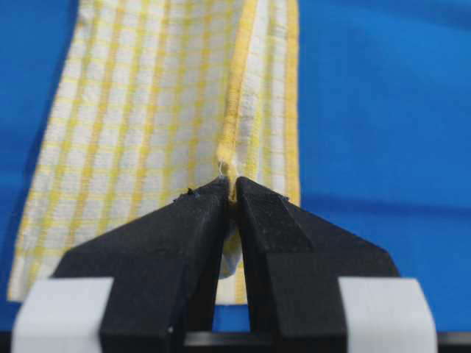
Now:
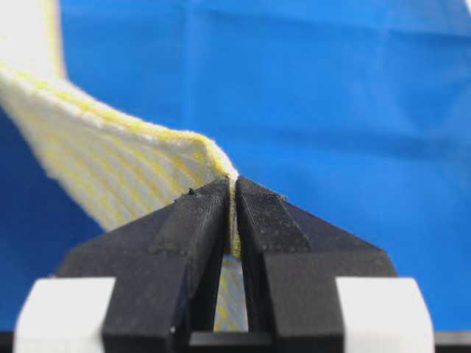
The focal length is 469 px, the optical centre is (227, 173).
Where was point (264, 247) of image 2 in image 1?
on the gripper
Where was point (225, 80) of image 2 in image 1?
out of view
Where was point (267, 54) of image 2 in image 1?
out of view
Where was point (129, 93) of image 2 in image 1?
out of view
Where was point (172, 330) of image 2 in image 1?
on the gripper
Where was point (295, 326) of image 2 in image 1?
on the gripper
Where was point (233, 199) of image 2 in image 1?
moved
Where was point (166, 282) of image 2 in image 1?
on the gripper
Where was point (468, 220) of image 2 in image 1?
out of view
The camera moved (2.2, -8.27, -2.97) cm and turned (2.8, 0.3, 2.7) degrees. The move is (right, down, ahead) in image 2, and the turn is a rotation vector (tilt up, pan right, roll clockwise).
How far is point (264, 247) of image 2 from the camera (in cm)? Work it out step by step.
Same point in image 1: it moves with the camera, so can't triangulate
Depth ~ 9.7 cm
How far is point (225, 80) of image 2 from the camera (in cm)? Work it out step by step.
Same point in image 1: out of view, so can't triangulate
Depth ~ 36.9 cm
